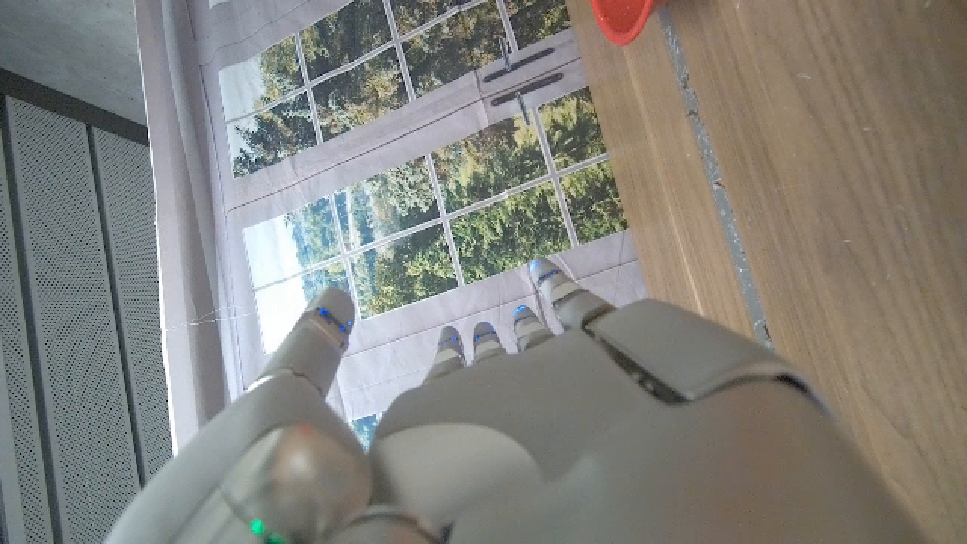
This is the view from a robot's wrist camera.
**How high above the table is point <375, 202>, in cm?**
Its height is 40.4 centimeters.

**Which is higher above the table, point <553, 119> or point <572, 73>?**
Point <553, 119> is higher.

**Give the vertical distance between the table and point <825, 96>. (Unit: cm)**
Its height is 0.0 centimeters.

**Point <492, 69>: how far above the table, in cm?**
Its height is 14.3 centimeters.

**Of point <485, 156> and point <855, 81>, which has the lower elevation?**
Point <855, 81> is lower.

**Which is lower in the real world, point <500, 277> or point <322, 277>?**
Point <500, 277> is lower.

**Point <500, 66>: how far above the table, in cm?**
Its height is 12.9 centimeters.

